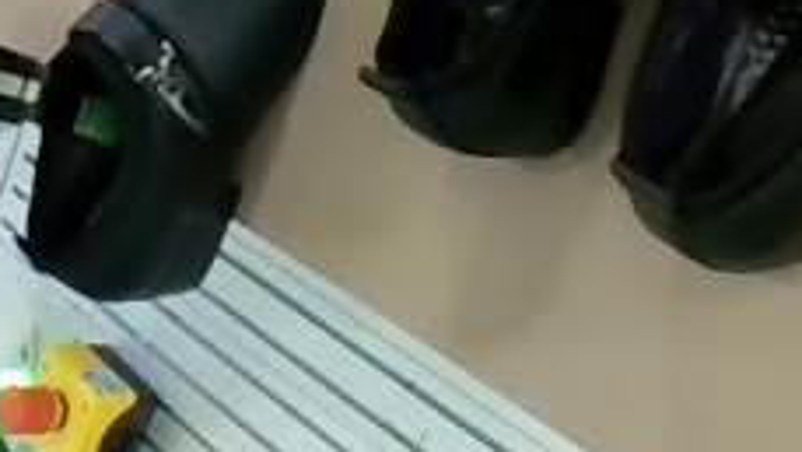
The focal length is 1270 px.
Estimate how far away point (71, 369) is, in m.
0.895
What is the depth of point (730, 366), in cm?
47.0
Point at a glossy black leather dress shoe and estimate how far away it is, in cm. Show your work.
Pixel: (173, 71)
Edge pixels: (101, 4), (286, 88)
Size in the image = sqrt((286 - 101)^2 + (88 - 4)^2) = 203 px
Physical size: about 10.1 cm
Depth = focal length * physical size / size in the image = 1270 * 10.1 / 203 = 63.2 cm
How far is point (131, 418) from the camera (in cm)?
90.4
